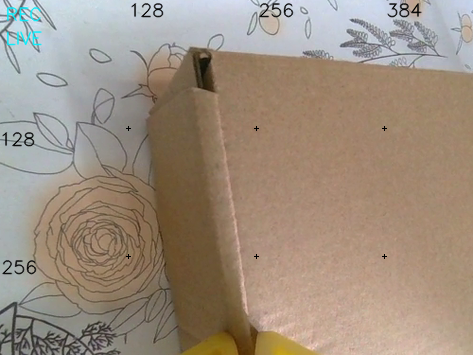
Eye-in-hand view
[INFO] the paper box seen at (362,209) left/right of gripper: right
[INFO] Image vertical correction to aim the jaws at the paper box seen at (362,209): up
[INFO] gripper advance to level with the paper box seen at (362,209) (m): 0.034
